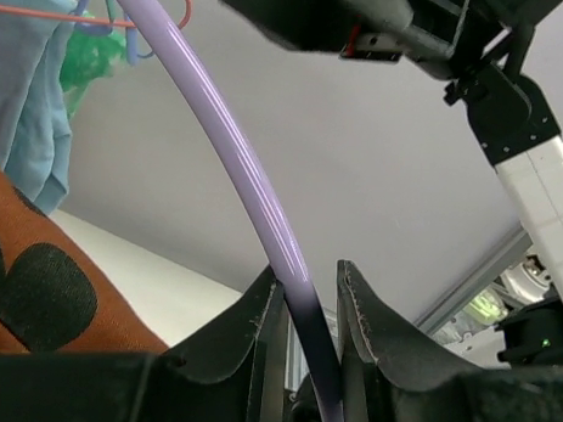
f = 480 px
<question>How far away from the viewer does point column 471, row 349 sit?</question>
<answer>About 47.4 cm.</answer>
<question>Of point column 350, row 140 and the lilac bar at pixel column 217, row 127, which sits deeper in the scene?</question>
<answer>Point column 350, row 140.</answer>
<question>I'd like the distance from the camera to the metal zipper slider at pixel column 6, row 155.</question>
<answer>Not visible.</answer>
